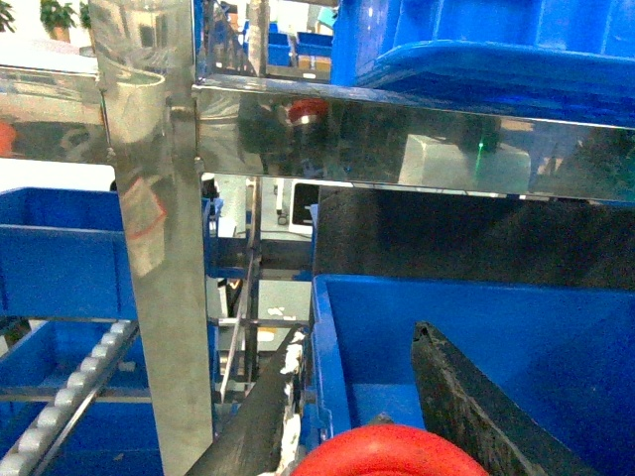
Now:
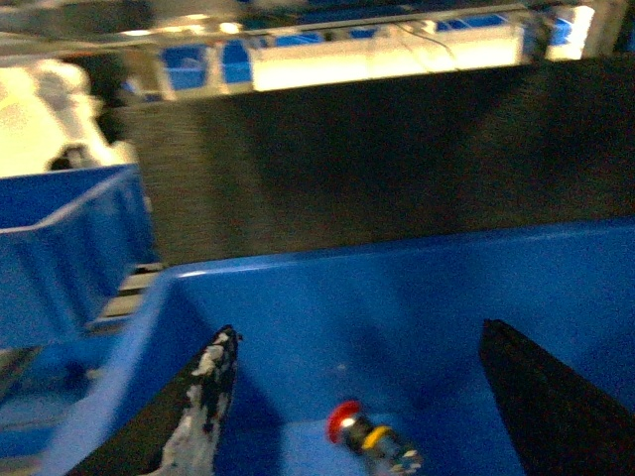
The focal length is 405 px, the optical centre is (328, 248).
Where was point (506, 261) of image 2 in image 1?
[497, 299]
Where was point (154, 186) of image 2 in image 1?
[323, 230]
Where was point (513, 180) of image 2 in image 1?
[505, 256]
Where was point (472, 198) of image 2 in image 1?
[483, 262]
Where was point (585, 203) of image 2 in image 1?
[540, 275]
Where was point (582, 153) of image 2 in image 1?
[541, 248]
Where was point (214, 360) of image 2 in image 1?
on the gripper
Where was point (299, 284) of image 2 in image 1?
[387, 294]
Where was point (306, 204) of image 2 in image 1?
[398, 251]
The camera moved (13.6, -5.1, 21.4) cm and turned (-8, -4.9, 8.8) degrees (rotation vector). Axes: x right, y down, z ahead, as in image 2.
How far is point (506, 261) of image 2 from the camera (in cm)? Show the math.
Match in image 1: (497, 299)
Lens distortion: small
With the camera's turn undone = (497, 299) rotated by (8, 4.9, -8.8) degrees = (540, 213)
Disparity in y = 213 − 261 = -48 px
Pixels from centre = 213 − 248 = -35 px
Depth = (focal length × move down − pixels from centre × move ahead) ÷ disparity = (405 × (-5.1) − (-35) × 21.4) ÷ (-48) = (-2065.5 − (-749)) ÷ (-48) = -1316.5 ÷ (-48) = 27.4 cm
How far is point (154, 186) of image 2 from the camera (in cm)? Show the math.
Match in image 1: (323, 230)
Lens distortion: small
With the camera's turn undone = (323, 230) rotated by (8, 4.9, -8.8) degrees = (351, 171)
Disparity in x = 351 − 154 = 197 px
Pixels from centre = 351 − 328 = 23 px
Depth = (focal length × move right − pixels from centre × move ahead) ÷ disparity = (405 × 13.6 − 23 × 21.4) ÷ 197 = (5508 − 492.2) ÷ 197 = 5015.8 ÷ 197 = 25.5 cm
